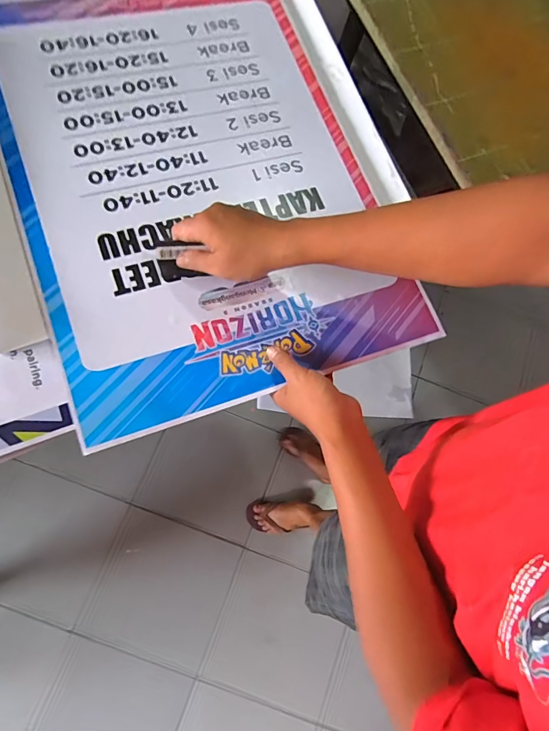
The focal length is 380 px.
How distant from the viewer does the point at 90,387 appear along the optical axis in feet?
1.30

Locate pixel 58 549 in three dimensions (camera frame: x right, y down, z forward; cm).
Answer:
(-66.8, 57.5, 112.1)

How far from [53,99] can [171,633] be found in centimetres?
130.7

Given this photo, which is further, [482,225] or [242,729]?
[242,729]

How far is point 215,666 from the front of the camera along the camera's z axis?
3.573 ft

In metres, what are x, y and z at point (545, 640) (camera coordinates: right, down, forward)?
(0.141, 0.144, 0.186)

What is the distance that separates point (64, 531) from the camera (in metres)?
1.14

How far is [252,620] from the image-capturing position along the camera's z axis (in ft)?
3.81

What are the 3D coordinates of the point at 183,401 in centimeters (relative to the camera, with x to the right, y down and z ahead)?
(-9.9, 4.2, 40.9)

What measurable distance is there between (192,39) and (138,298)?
0.39 meters

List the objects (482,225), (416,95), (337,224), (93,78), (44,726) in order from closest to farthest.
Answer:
(482,225) < (337,224) < (93,78) < (416,95) < (44,726)

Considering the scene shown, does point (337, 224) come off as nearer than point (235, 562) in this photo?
Yes

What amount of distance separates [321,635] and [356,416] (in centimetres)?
112.2

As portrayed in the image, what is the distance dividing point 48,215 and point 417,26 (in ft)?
2.08

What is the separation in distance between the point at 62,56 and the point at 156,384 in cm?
45.3

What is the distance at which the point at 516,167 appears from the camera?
588mm

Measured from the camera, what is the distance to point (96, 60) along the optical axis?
1.760 feet

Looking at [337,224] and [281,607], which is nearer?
[337,224]

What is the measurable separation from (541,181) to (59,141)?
1.677 feet

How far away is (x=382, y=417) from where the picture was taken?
1.41m

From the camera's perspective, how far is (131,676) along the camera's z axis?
1349 mm

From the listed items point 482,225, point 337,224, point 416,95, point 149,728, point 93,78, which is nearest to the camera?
point 482,225

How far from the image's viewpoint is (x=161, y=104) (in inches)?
20.86
